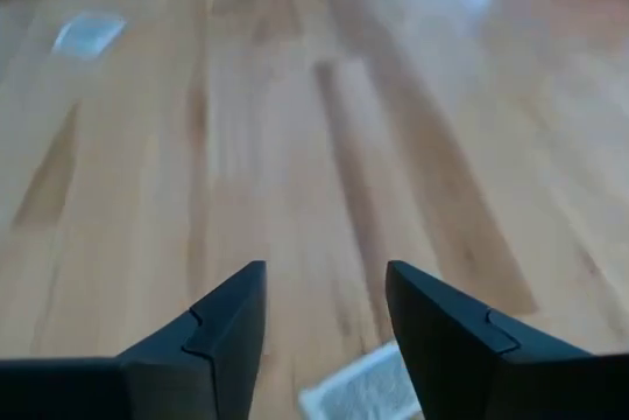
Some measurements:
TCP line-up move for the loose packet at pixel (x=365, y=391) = right 22 millimeters / down 86 millimeters
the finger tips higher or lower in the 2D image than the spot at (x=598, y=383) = higher
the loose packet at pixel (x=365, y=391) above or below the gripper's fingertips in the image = below
